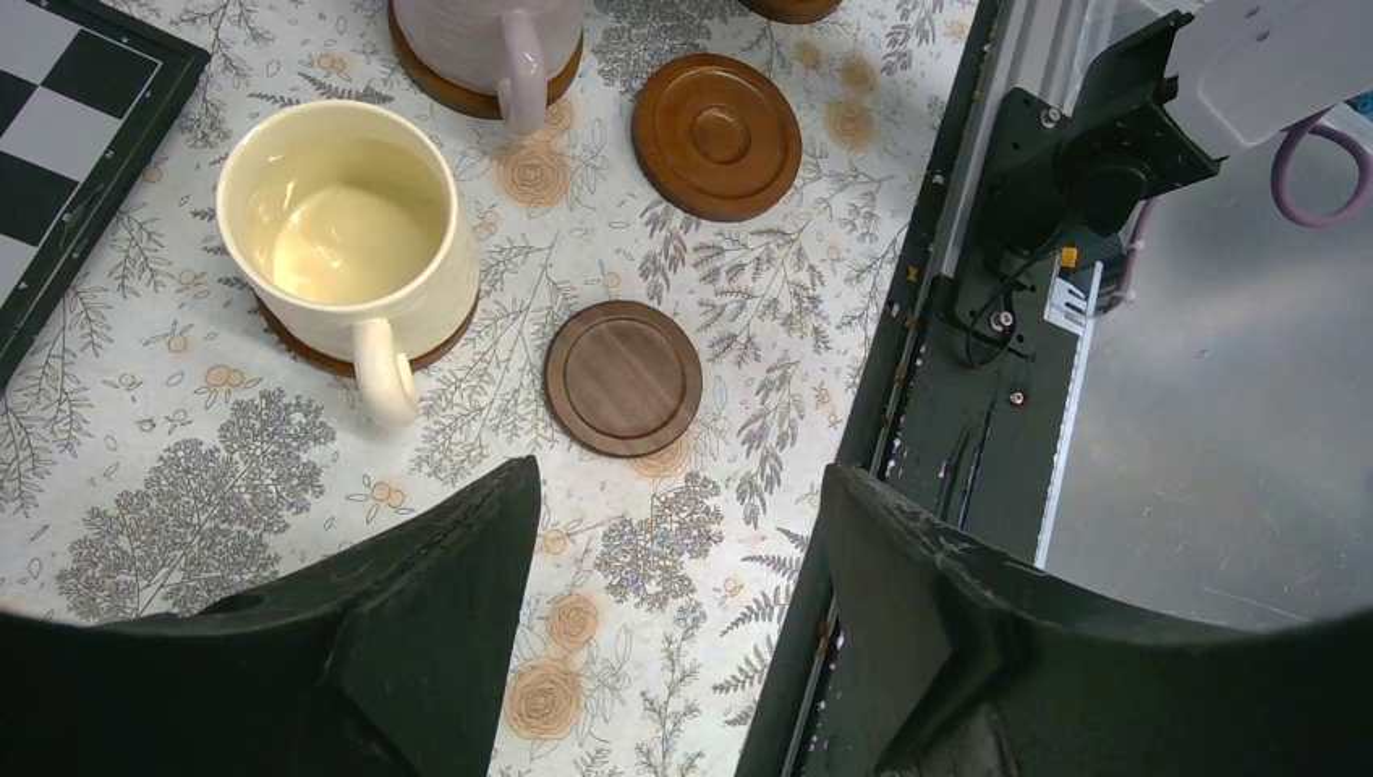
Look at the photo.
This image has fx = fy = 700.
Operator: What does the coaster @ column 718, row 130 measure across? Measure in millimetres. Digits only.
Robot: 108
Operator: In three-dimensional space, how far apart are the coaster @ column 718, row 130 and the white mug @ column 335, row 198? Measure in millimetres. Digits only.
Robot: 226
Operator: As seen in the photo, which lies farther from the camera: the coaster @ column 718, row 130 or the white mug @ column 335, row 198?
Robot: coaster
